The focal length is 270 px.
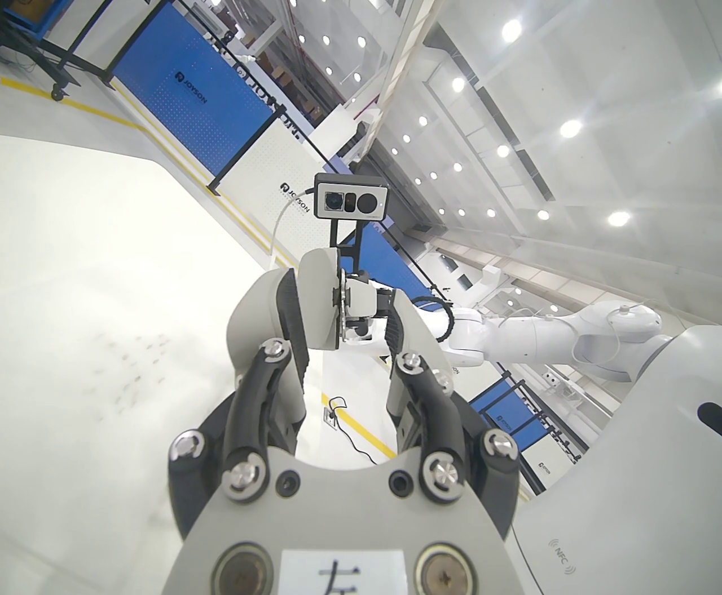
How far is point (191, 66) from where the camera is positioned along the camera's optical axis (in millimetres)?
2504

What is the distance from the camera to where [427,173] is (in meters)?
9.790

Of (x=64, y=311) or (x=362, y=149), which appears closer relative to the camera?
(x=64, y=311)

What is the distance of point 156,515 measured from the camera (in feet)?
0.635

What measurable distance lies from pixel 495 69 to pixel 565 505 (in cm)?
1027.7

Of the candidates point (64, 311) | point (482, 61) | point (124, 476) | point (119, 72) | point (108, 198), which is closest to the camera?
point (124, 476)

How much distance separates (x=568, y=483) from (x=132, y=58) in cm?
420.5

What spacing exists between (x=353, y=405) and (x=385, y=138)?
10.224 m

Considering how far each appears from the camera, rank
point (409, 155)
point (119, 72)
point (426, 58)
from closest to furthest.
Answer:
point (119, 72) < point (426, 58) < point (409, 155)

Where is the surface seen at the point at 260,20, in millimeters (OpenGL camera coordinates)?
(-3126, 9537, -8547)

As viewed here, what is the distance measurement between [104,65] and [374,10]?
8525mm

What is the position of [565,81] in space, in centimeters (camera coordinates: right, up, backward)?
(522.8, 529.0, -599.3)

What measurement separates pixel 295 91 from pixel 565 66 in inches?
328.81

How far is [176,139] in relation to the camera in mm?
2748

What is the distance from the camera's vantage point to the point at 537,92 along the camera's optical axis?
22.073 ft

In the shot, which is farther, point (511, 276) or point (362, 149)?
point (362, 149)

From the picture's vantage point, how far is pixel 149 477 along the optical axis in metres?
0.207

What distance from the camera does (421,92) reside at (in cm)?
857.9

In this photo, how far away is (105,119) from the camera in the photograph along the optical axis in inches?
79.28

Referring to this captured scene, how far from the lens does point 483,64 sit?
7238 mm

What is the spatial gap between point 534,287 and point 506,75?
6.052 metres

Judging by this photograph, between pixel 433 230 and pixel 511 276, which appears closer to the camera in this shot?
pixel 511 276

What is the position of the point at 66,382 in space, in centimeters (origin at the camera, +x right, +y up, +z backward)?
(-22.8, -6.8, -19.8)
